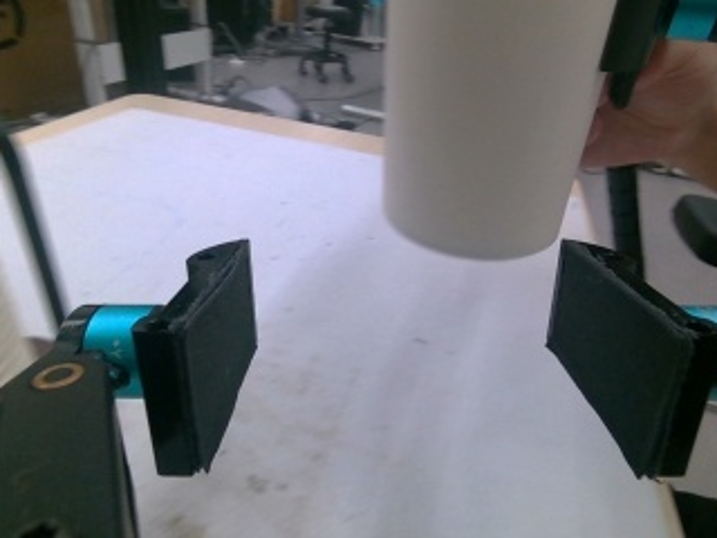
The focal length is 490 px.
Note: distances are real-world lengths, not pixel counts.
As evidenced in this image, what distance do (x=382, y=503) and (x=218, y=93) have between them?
2852mm

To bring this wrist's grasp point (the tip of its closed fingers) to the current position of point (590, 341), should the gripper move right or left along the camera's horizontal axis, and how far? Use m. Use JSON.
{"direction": "right", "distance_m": 0.034}

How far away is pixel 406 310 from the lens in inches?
11.70

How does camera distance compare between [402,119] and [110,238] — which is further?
[110,238]

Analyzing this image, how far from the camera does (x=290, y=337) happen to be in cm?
26.7

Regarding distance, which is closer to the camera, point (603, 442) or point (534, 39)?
point (534, 39)

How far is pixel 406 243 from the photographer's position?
365mm

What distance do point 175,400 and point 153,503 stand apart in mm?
136

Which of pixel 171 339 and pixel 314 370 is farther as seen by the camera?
pixel 314 370

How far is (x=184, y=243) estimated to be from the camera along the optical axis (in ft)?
1.10

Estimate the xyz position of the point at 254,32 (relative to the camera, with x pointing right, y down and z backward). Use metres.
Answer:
(-0.815, -1.850, -3.796)

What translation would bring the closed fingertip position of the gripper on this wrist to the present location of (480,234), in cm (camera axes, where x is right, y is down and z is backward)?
(2.2, -1.7, -1.4)

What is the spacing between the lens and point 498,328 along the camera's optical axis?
0.960 ft

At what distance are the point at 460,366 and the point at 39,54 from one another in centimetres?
264.9

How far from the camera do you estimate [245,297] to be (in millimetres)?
103

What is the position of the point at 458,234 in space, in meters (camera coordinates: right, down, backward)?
(0.026, -0.009, -0.129)

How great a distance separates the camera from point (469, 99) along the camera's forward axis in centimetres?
10.8

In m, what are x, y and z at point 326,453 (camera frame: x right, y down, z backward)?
(-0.014, 0.079, -0.209)

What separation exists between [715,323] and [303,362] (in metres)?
0.20

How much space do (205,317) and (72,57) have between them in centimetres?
278.5

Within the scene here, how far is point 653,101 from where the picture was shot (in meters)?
0.22

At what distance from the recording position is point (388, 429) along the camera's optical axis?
22.2cm

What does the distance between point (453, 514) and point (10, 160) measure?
0.20m

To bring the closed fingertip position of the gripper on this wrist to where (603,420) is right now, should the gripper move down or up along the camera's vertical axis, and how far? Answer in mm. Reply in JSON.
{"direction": "down", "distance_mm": 20}

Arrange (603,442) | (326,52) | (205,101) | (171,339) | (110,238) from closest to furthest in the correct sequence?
(171,339) → (603,442) → (110,238) → (205,101) → (326,52)

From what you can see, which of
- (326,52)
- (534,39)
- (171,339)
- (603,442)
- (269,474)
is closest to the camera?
(171,339)

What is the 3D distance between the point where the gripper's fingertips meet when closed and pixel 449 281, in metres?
0.22
